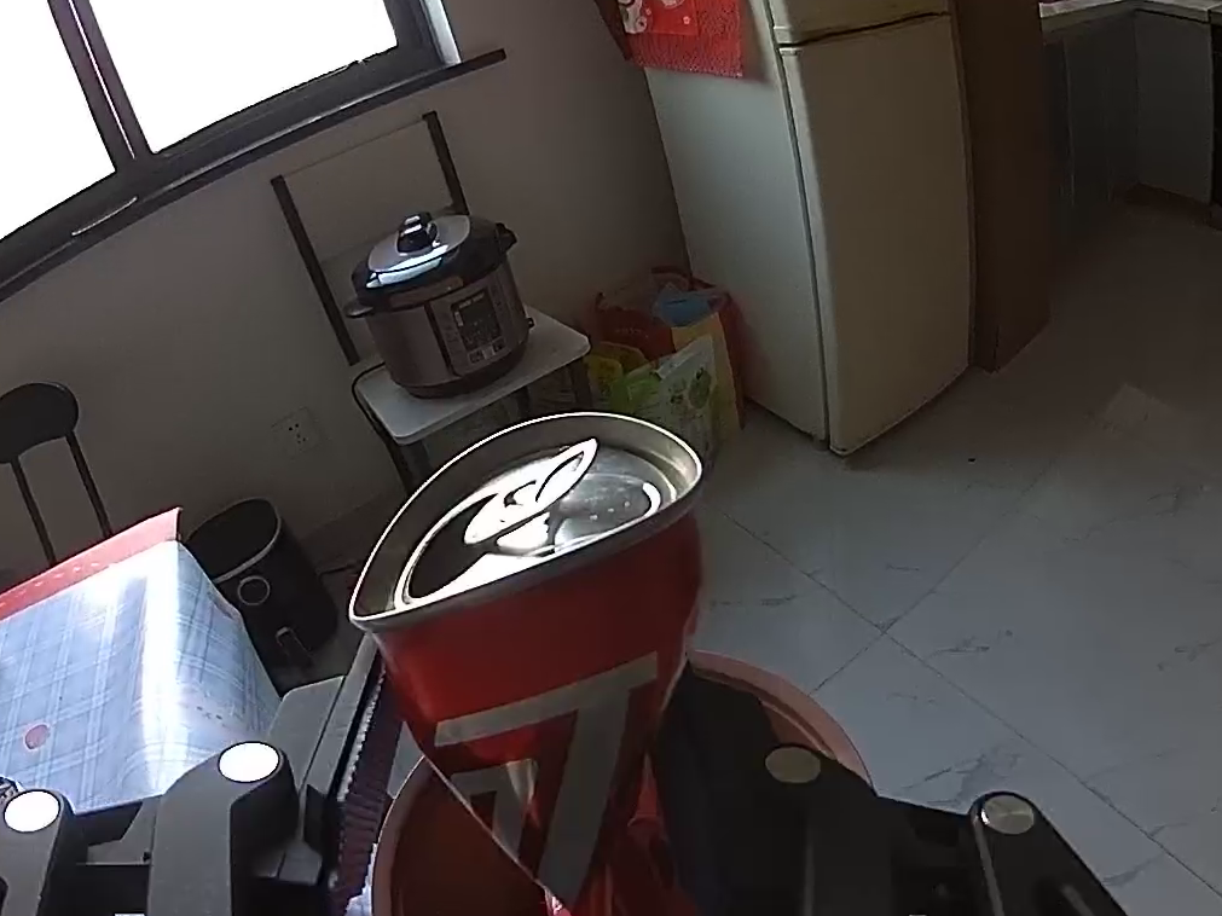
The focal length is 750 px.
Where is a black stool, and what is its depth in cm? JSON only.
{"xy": [40, 411], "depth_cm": 112.5}
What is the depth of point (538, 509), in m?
0.097
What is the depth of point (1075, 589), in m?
1.026
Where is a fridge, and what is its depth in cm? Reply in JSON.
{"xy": [820, 172], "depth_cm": 113.9}
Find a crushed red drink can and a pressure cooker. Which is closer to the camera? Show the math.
Crushed red drink can: pixel (531, 591), depth ≈ 7.8 cm
Pressure cooker: pixel (436, 296), depth ≈ 118.2 cm
Depths: 7.8 < 118.2
Closer: crushed red drink can
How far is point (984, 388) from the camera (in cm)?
152.5
